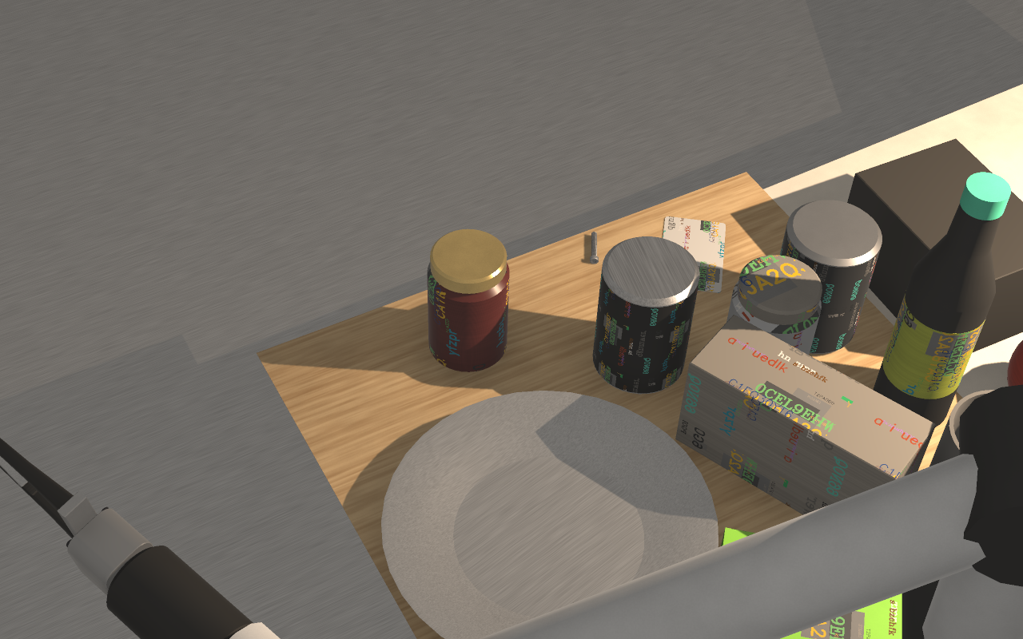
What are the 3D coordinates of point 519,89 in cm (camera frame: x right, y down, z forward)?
(1.5, -40.9, 257.7)

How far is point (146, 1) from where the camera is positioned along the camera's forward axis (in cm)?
272.2

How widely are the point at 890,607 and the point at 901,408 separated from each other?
0.140 metres

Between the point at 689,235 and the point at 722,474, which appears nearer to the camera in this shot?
the point at 722,474

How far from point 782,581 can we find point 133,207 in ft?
6.126

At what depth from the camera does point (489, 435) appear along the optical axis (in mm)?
1102

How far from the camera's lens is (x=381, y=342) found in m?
1.179

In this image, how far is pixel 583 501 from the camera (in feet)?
3.523

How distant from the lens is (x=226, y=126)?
2488mm

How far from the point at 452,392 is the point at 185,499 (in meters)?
0.930

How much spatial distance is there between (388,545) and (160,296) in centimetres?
129.1

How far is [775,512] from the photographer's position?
3.533 feet

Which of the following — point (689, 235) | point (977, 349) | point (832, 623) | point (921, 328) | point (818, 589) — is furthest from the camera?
point (689, 235)

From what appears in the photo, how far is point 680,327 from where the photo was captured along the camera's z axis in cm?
109.9

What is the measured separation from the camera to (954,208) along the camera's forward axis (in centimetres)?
117.2

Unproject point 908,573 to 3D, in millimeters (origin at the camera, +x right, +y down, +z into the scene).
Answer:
(180, 115, 655)

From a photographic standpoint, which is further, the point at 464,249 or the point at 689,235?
the point at 689,235

